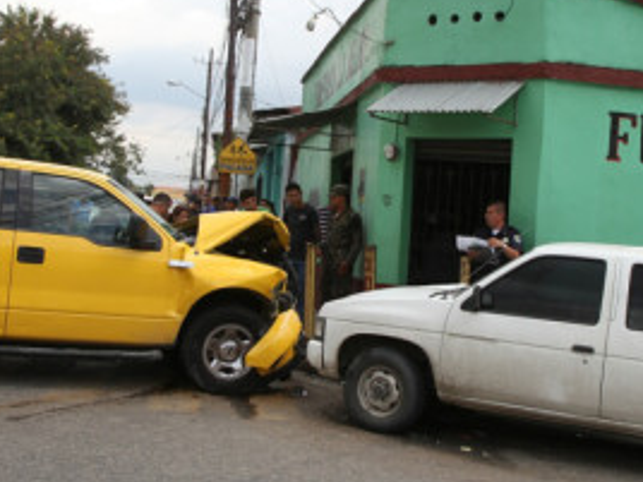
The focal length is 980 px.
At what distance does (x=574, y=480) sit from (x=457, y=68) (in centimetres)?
620

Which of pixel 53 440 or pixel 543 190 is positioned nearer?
pixel 53 440

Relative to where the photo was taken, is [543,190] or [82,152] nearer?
[543,190]

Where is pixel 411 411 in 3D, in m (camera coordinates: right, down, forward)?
(0.68, 1.28, 7.30)

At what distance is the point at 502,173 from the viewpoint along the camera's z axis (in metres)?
11.8

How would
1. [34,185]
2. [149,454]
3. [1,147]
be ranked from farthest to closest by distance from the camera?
[1,147] > [34,185] > [149,454]

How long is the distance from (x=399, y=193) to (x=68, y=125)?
32704mm

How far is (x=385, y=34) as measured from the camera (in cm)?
1218

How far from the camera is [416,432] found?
765 cm

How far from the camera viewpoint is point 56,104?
131ft

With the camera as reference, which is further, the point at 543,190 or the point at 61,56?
the point at 61,56

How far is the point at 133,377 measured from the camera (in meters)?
9.02

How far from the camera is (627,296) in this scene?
6841 millimetres

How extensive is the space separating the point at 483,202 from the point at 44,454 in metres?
7.23

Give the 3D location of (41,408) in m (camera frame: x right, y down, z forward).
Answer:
(-2.10, 1.26, 7.34)

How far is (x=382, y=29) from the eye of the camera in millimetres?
12262

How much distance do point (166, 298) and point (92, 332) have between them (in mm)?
664

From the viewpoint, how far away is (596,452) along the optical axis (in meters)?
7.61

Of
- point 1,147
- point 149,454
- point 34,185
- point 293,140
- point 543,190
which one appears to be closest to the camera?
point 149,454

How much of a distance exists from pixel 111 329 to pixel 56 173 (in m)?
1.36

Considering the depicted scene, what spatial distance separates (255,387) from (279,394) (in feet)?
0.98

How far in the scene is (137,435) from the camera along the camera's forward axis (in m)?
6.68

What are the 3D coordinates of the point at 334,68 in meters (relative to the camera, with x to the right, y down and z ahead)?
(0.22, -2.78, 16.06)
